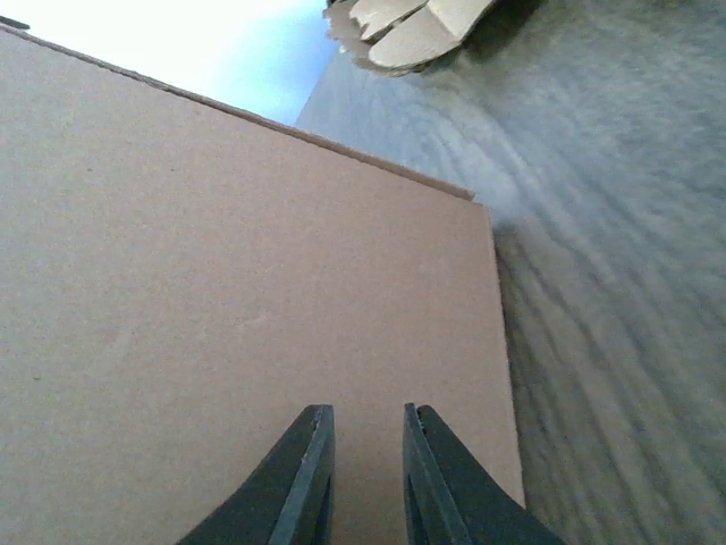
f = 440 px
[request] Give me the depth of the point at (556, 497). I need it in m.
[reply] Maybe 0.112 m.
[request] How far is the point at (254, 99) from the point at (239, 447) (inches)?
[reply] Roughly 27.2 in in a straight line.
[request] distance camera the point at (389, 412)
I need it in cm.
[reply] I'd say 10.2 cm.
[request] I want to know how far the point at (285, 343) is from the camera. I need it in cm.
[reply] That's 10.4 cm.
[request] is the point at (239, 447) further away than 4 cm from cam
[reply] yes
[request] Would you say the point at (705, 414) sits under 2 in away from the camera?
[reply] no
